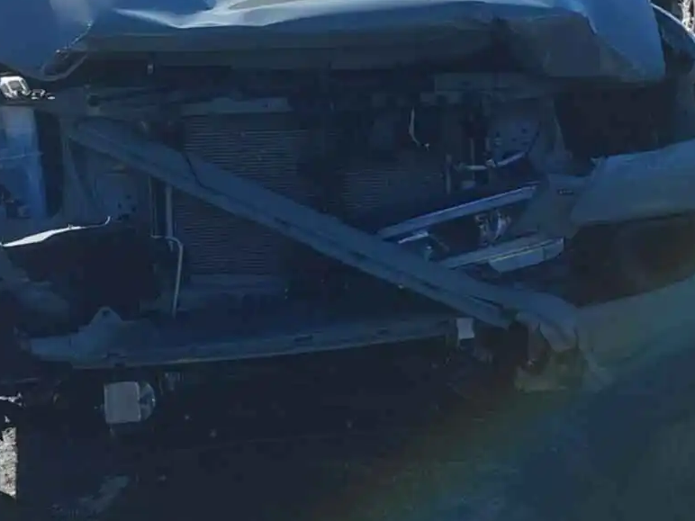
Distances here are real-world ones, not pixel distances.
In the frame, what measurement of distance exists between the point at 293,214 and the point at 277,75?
0.38m

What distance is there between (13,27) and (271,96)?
0.61m

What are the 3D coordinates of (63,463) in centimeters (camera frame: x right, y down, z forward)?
(-83, 59, 425)

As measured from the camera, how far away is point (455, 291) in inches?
124

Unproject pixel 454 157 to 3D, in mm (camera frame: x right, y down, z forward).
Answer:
(264, -258, 3568)

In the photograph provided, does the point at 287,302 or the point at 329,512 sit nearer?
the point at 287,302

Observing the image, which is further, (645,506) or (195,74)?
(645,506)

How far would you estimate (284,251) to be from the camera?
344 centimetres

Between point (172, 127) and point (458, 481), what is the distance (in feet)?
4.76

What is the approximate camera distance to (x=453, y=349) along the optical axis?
333cm

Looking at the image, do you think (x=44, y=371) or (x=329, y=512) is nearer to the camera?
(x=44, y=371)

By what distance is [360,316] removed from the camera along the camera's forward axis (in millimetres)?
3196

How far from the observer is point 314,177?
3.46m

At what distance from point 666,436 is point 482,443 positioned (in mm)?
472

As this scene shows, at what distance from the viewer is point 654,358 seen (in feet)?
11.3

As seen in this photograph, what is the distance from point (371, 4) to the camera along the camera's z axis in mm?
3205

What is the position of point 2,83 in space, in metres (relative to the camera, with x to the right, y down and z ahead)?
(-0.81, -0.42, 3.33)

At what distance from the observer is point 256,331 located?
3.13 m

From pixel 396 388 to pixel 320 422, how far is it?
19 cm

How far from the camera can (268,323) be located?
10.4ft

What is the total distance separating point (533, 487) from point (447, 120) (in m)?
1.19
